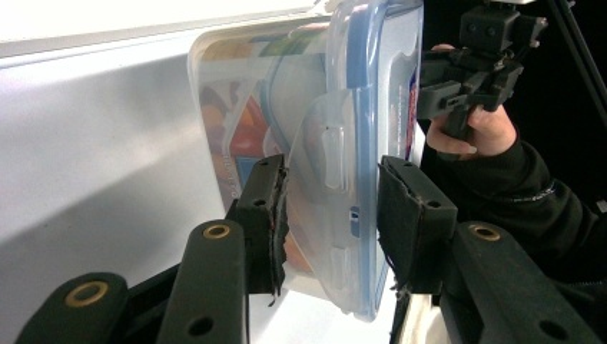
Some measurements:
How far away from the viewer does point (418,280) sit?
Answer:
8.1 centimeters.
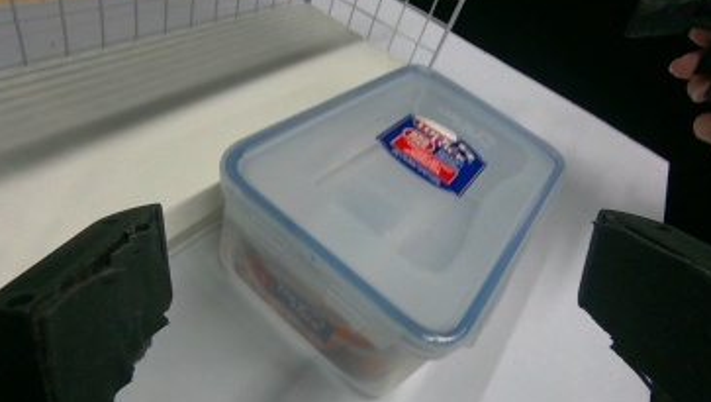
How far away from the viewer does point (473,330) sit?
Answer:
16.0 centimeters.
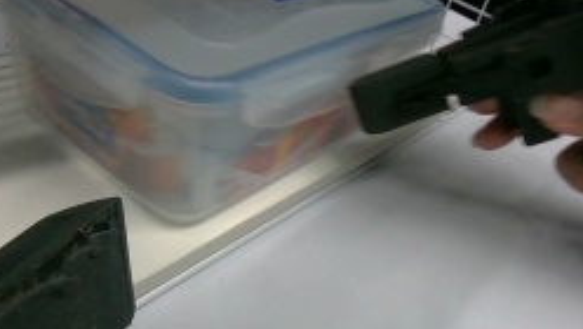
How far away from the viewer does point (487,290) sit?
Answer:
23.2 centimeters.
